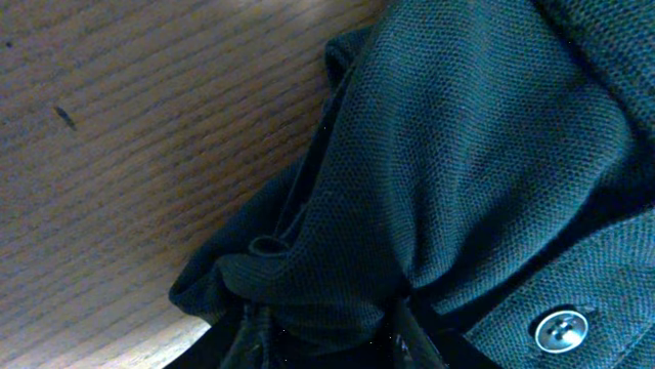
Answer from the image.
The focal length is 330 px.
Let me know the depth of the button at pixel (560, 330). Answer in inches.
Roughly 3.7 inches from the viewpoint.

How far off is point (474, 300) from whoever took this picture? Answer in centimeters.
9.0 centimeters.

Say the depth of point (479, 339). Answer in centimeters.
I'd say 9.1 centimeters.

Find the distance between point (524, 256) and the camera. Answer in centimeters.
It's roughly 8.5 centimeters from the lens.

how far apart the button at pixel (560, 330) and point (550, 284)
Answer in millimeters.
I'd say 16 millimeters.

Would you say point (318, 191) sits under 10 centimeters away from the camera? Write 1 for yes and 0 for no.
1

